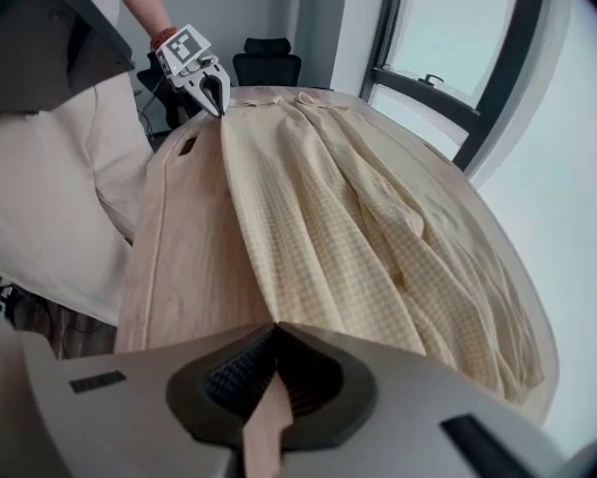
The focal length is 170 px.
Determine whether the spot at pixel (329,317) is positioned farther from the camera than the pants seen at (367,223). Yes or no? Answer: No
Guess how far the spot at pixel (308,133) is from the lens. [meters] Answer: 0.265 meters
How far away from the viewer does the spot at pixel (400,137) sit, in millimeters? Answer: 432 millimeters
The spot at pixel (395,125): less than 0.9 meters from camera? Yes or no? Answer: Yes
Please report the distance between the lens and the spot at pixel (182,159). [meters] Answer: 0.233 meters
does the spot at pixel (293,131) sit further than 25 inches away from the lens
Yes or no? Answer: No
